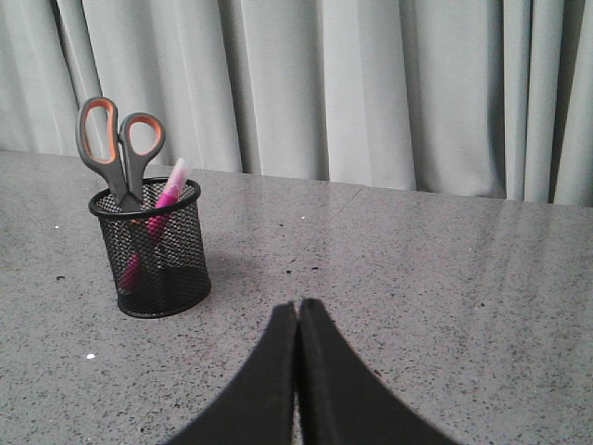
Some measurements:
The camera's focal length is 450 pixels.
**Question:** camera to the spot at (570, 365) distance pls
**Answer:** 30 centimetres.

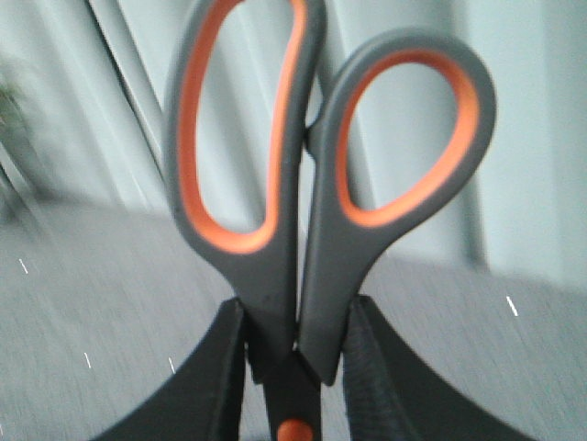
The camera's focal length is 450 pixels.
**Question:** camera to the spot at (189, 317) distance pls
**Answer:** 51 centimetres.

